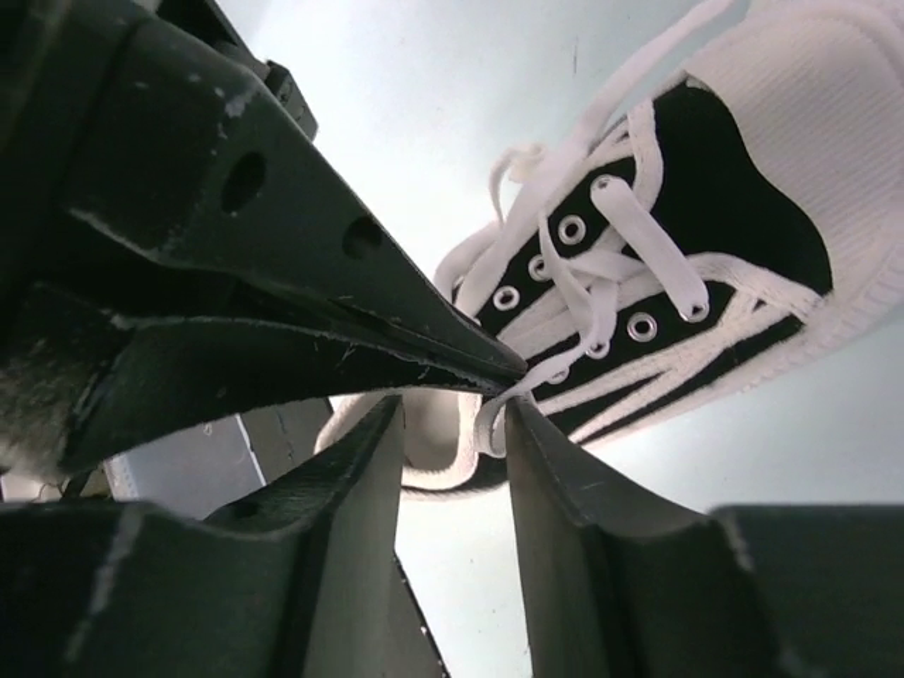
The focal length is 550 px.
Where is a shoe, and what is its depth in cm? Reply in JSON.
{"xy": [704, 240], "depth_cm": 15.7}
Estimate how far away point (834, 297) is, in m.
0.147
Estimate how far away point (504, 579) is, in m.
0.291
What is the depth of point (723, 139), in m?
0.155
